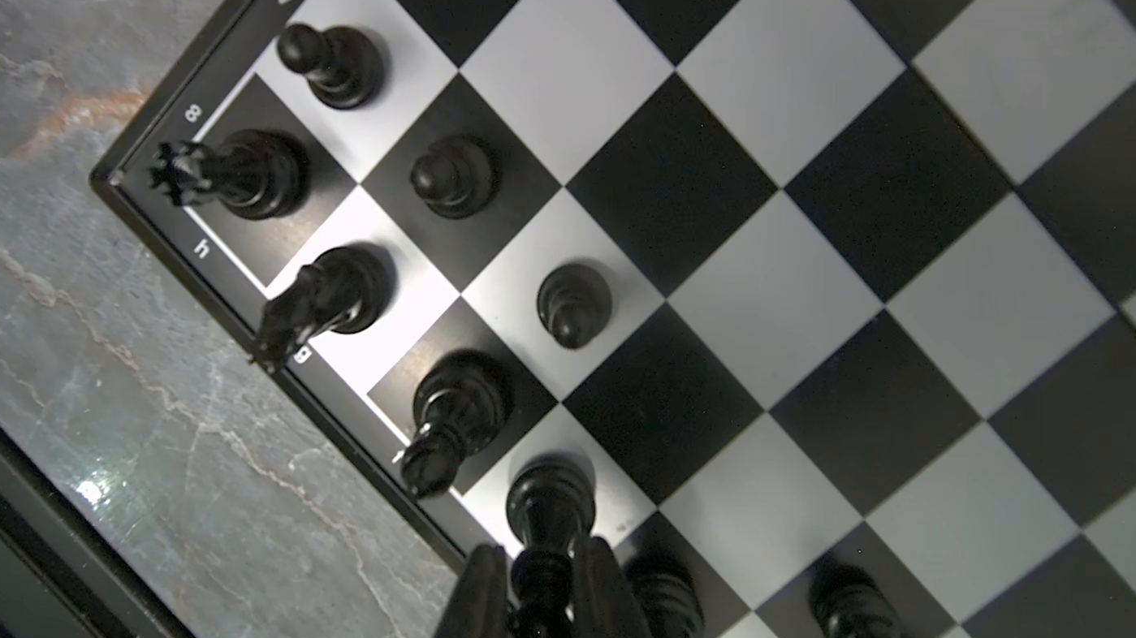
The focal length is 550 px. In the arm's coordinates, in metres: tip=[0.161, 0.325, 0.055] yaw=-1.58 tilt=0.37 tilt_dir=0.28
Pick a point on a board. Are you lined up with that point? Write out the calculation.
Board: pixel (874, 53)
Spot straight below the gripper: (528, 566)
Error right in the image ≈ 0.066 m
Error up in the image ≈ 0.086 m
Image right, in the arm's axes = (cos(yaw), sin(yaw)) = (cos(-1.58), sin(-1.58)) = (-0.009, -1.000)
Image up, in the arm's axes = (-sin(yaw), cos(yaw)) = (1.000, -0.009)
Move = error right × image right + error up × image up = 0.066 × (-0.009, -1.000) + 0.086 × (1.000, -0.009) = (0.085, -0.067) m
Goal = tip + move = (0.161, 0.325) + (0.085, -0.067) = (0.246, 0.258) m
Distance to move = √(0.085² + (-0.067)²) = 0.108 m
Lined up (within 0.02 m)? 0.108 ≥ 0.02, so no
